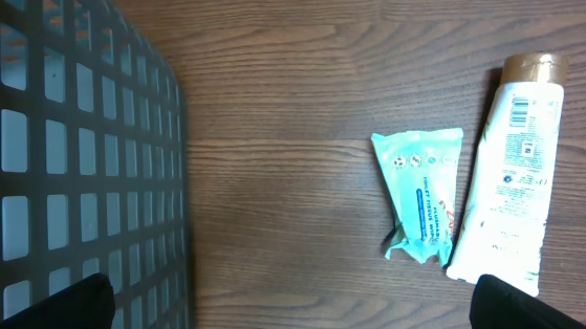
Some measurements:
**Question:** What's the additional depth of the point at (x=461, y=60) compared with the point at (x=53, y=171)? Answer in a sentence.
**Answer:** Along the optical axis, the point at (x=461, y=60) is offset behind the point at (x=53, y=171) by 7.4 inches.

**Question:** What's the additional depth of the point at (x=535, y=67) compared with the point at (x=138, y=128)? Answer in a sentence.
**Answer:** Along the optical axis, the point at (x=535, y=67) is offset behind the point at (x=138, y=128) by 1.5 inches.

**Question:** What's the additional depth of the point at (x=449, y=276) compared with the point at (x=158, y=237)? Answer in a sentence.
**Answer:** Along the optical axis, the point at (x=449, y=276) is offset behind the point at (x=158, y=237) by 1.8 inches.

